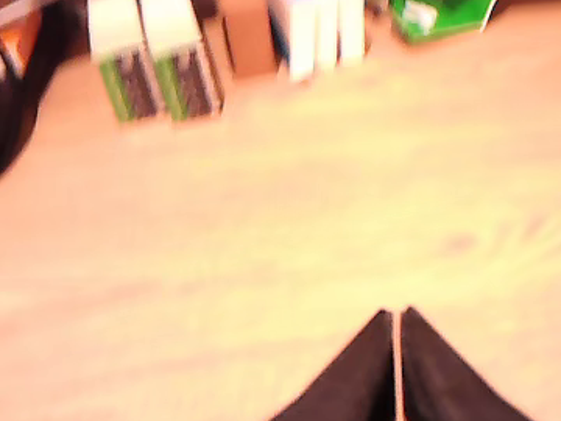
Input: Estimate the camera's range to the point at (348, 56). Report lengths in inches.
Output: Maybe 19.2 in.
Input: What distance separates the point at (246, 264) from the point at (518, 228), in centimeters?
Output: My estimate is 13.1 cm.
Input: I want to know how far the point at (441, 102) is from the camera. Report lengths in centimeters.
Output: Depth: 42.7 cm.
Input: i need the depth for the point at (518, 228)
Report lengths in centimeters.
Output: 32.5 cm or so.
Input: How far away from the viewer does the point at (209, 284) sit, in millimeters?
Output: Close to 337 mm.
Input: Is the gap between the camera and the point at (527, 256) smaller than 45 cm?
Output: Yes.
